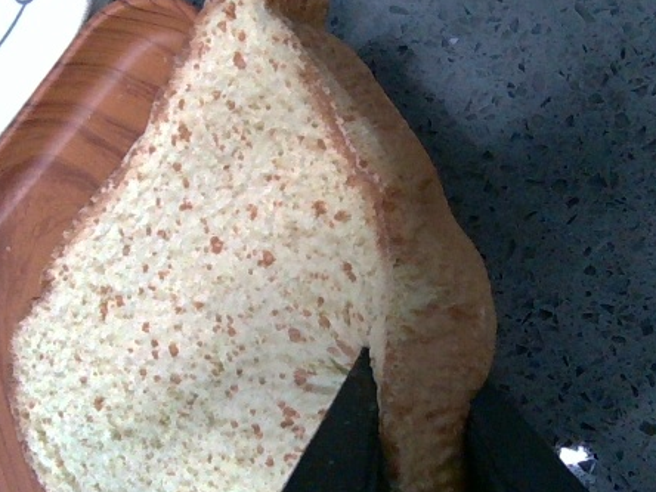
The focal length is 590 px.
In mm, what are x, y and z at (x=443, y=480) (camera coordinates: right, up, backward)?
(15, -30, -76)

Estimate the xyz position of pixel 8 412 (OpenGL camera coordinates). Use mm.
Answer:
(-104, -54, -195)

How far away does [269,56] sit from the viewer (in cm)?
10.9

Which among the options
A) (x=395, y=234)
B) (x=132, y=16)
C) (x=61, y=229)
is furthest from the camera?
(x=61, y=229)

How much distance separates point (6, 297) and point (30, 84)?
6.8 centimetres

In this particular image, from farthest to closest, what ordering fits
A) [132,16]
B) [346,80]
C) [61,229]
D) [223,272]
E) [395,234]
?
[61,229]
[132,16]
[223,272]
[346,80]
[395,234]

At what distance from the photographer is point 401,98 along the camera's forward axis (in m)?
0.125

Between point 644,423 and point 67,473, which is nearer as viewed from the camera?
point 644,423

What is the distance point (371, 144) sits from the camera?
9.0cm

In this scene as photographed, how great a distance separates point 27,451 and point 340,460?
14.3 centimetres

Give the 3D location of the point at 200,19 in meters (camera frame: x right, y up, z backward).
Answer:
(-0.026, 0.047, -0.121)

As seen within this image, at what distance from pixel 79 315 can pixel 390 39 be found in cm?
10.5

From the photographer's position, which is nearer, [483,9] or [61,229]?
[483,9]

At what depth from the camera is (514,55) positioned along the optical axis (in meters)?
0.113

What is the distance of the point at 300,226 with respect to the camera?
0.112 m

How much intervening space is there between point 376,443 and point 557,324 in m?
0.054

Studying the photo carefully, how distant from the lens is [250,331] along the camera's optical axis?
122mm

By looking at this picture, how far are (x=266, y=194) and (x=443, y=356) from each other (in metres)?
0.052

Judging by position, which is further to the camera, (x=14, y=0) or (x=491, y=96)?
(x=14, y=0)

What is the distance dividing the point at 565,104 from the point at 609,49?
0.040 ft

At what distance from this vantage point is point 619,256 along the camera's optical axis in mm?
106

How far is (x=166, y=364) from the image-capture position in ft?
0.450

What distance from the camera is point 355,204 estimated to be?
101mm
